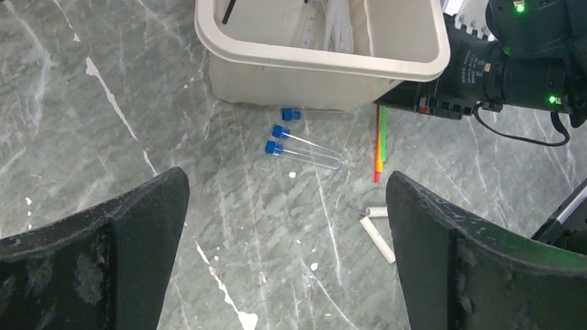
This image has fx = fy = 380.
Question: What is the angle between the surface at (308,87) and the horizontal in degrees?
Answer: ~81 deg

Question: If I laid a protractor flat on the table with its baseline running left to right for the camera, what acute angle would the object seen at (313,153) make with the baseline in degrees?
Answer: ~9 deg

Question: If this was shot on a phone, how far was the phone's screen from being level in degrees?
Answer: ~22 deg

